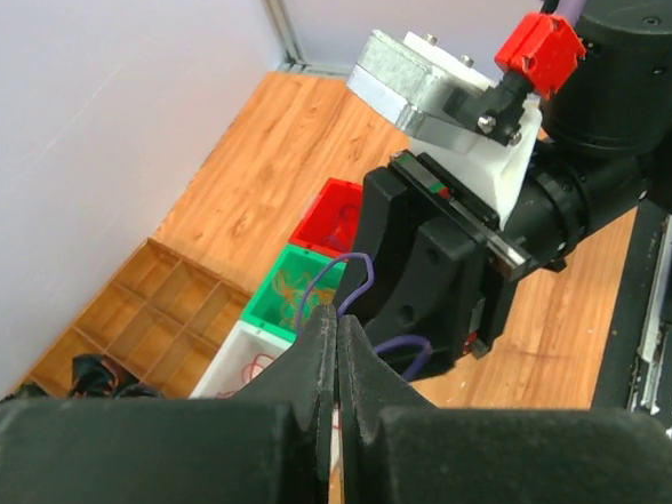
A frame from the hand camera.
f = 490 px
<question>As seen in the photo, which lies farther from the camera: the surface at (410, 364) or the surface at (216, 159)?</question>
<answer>the surface at (216, 159)</answer>
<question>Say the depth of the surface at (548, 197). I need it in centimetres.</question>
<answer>~22.5 cm</answer>
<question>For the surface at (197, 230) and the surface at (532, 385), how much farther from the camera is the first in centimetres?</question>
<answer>~26.1 cm</answer>
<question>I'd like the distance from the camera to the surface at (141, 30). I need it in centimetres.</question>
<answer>~73.4 cm</answer>
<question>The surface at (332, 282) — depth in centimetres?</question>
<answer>~67.5 cm</answer>
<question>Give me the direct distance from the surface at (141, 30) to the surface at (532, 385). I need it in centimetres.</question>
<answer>~72.9 cm</answer>
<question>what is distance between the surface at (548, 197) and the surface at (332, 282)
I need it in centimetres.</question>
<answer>~46.6 cm</answer>
